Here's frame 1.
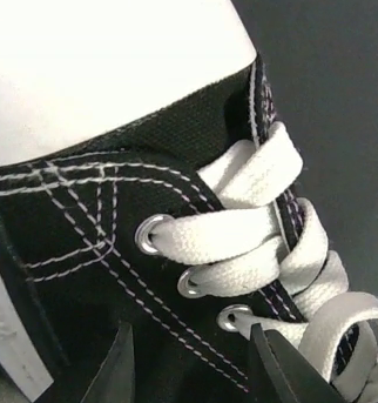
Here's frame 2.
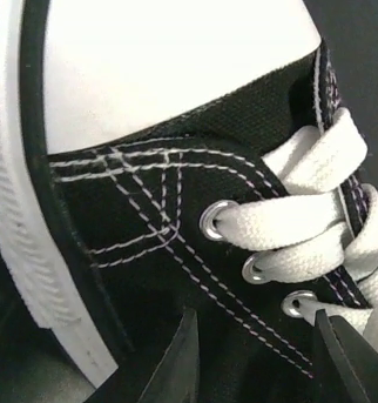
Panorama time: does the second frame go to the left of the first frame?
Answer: Yes
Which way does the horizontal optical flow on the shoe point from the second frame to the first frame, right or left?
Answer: Left
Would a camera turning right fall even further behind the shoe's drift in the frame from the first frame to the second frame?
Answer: No
